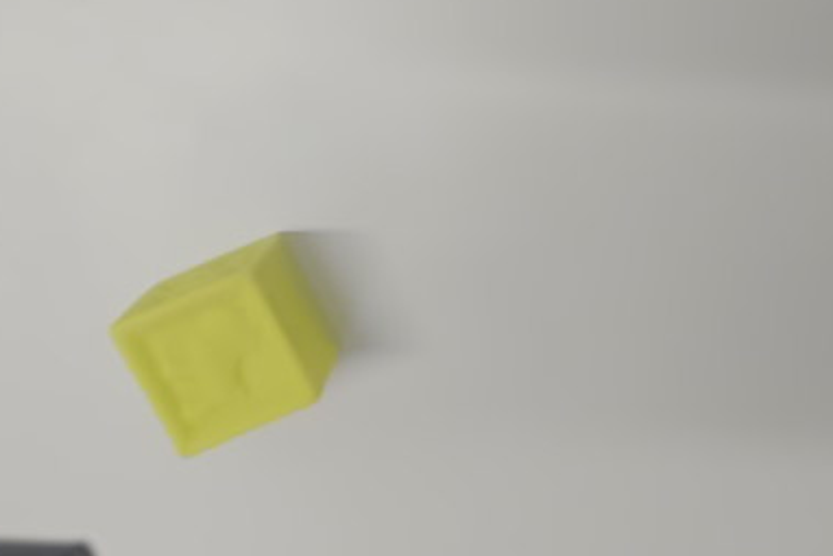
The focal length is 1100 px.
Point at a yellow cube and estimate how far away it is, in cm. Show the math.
Pixel: (227, 345)
Edges: (142, 383), (319, 307)
Apparent size = √((319 − 142)² + (383 − 307)²) = 193 px
Actual size ≈ 7.0 cm
Distance from the camera = focal length × actual size ÷ apparent size = 1100 × 7.0 ÷ 193 = 39.9 cm
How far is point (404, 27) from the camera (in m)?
0.405
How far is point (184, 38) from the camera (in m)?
0.403
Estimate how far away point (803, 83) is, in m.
0.414
